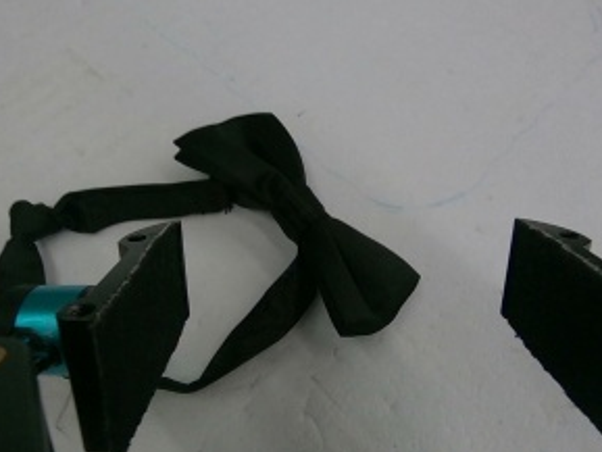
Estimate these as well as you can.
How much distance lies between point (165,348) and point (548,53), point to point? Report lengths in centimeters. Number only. 22.8
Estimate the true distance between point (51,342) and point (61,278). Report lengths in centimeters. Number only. 10.3
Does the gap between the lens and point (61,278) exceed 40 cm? no
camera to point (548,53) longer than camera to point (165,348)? yes
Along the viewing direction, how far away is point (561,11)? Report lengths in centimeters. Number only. 23.8
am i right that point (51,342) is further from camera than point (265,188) no
